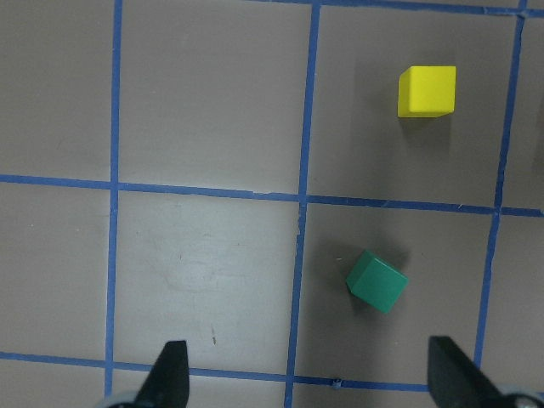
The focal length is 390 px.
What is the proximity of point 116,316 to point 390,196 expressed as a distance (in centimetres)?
38.7

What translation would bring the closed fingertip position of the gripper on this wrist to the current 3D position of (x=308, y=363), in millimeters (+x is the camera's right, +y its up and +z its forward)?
(32, -151, 355)

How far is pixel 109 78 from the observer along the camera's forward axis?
485mm

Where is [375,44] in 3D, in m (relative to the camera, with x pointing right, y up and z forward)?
(0.120, 0.191, 0.473)

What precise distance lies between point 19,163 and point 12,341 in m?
0.238

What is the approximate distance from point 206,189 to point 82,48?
0.231m

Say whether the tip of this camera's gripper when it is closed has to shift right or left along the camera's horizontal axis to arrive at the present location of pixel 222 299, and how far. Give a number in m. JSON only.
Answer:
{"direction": "left", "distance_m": 0.081}

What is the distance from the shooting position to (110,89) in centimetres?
48.7

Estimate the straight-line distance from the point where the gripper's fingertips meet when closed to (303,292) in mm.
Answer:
351

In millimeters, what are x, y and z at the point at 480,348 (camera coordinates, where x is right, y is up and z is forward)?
(265, -189, 508)

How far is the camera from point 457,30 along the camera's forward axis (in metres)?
0.469

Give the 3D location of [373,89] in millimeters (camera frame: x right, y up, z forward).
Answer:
(119, 138, 479)

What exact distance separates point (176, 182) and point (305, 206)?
0.544 ft

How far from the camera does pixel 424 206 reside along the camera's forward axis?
49.1 cm

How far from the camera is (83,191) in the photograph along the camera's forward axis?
1.641ft

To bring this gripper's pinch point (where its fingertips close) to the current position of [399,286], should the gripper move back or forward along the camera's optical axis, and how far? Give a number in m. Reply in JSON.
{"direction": "forward", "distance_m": 0.292}

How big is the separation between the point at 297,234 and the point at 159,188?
0.603 ft

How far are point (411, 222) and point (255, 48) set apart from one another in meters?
0.288

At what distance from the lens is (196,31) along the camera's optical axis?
0.477 metres

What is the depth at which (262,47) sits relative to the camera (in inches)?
18.77

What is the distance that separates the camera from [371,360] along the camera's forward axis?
0.513 metres

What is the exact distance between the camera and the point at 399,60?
475 mm
